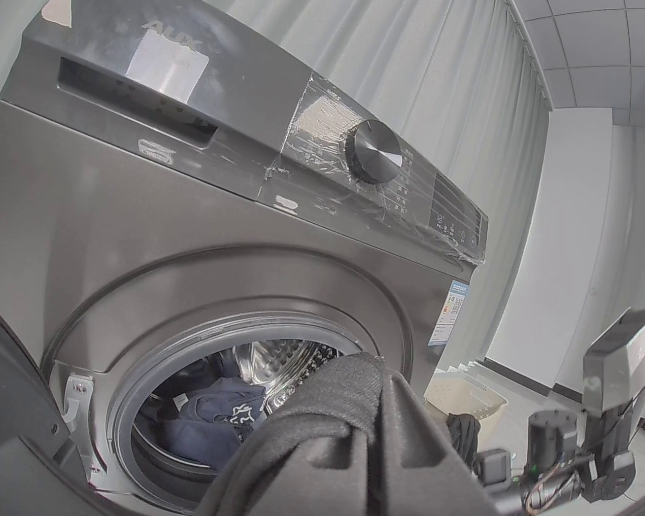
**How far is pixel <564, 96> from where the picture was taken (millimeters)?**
1617 millimeters

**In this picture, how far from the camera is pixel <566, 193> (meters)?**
1.716 meters

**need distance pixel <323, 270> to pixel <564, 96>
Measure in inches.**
132.3 inches

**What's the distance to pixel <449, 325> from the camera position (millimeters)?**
397 millimeters

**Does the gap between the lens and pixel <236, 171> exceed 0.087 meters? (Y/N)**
Y

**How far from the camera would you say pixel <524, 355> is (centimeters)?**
180.7 centimeters

